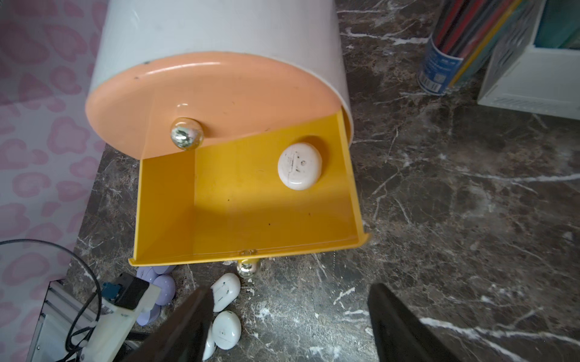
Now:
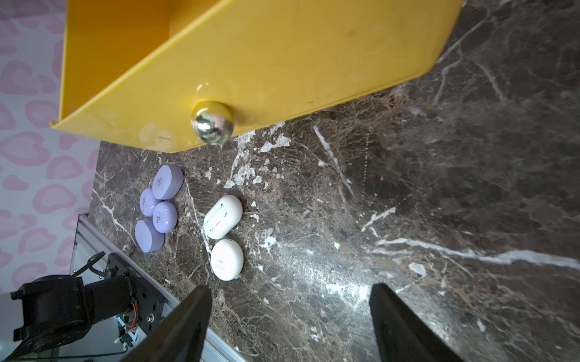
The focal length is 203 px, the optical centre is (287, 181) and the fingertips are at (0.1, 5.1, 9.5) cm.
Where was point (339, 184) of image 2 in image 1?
[317, 268]
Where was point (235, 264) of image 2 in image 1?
[234, 334]
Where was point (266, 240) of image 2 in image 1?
[261, 311]
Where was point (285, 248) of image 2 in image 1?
[277, 318]
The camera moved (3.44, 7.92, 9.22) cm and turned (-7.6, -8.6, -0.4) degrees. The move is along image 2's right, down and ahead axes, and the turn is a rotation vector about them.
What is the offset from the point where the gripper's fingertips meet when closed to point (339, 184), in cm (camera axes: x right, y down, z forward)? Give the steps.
In image 1: (317, 268)
Lens distortion: small, but non-square pixels can throw off triangulation
Estimated depth ≈ 21.9 cm
Right of the camera = (x − centre x) × depth ÷ focal length = (339 − 287) × 21.9 ÷ 203 = 5.6 cm
Down from the camera = (y − centre y) × depth ÷ focal length = (184 − 181) × 21.9 ÷ 203 = 0.3 cm
From the fingertips = (right, down, depth) − fingertips = (5.6, 0.3, 21.9) − (0.1, 5.1, 9.5) = (5.5, -4.8, 12.4) cm
Would the fingertips close on that exact spot? no
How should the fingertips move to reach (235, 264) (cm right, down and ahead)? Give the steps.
In image 1: (234, 334)
Lens distortion: small
With the camera's turn undone = (234, 334) rotated by (7.6, 8.6, 0.4) degrees = (268, 292)
Shift in x = 268 − 235 = 33 px
Pixels from centre = 268 − 287 = -19 px
Depth = (focal length × move right − pixels from centre × move ahead) ÷ shift = (203 × 3.44 − (-19) × 9.22) ÷ 33 = (698.32 − (-175.18)) ÷ 33 = 873.5 ÷ 33 = 26.5 cm
Right of the camera ≈ -6.7 cm
Down from the camera ≈ 10.1 cm
From the fingertips = (right, down, depth) − fingertips = (-6.7, 10.1, 26.5) − (0.1, 5.1, 9.5) = (-6.8, 5.0, 17.0) cm
Would the fingertips close on that exact spot? no
